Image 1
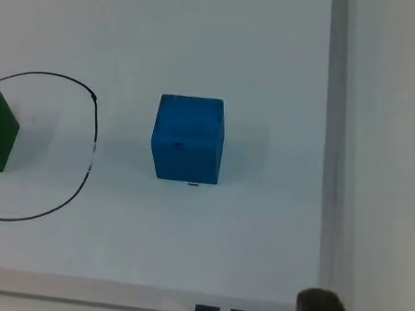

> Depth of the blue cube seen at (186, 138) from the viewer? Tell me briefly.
Looks like 420 mm.
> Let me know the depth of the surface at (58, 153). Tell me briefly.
479 mm or so.
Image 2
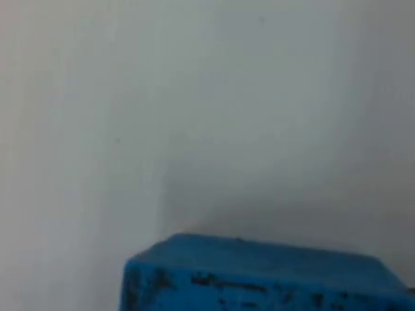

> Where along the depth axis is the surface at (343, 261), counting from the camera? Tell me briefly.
I'd say 122 mm.
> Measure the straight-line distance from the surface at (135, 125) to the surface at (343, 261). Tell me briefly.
It's about 64 mm.
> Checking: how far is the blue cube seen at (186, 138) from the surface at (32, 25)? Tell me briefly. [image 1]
Best guess: 248 mm.
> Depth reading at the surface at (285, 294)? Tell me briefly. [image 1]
Roughly 398 mm.
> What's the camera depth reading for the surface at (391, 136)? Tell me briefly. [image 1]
Looks like 479 mm.
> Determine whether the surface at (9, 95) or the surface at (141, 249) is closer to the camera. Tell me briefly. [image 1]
The surface at (141, 249) is nearer.
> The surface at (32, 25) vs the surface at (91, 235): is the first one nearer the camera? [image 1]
No.
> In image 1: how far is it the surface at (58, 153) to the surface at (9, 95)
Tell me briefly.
Roughly 86 mm.
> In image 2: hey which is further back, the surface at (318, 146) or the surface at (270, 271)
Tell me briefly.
That would be the surface at (318, 146).
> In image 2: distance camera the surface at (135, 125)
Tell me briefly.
Estimated at 150 mm.
